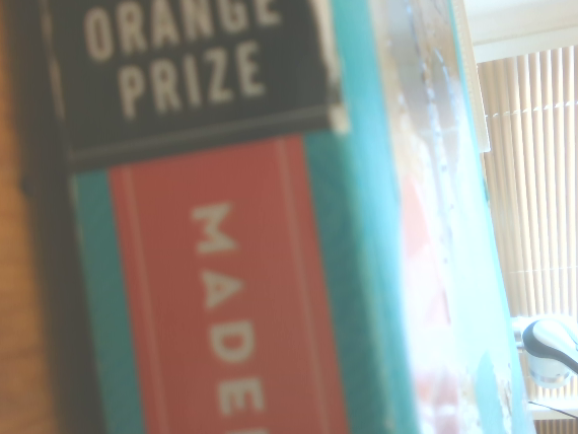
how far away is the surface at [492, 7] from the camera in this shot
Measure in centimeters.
around 101.9 cm

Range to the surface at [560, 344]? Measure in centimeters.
around 117.7 cm

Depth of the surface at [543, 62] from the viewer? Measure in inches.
around 41.9 in

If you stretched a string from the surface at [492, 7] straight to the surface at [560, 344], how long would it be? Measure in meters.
around 0.636 m

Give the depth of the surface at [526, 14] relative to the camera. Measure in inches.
around 40.0 in

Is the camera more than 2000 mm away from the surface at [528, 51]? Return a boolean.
false

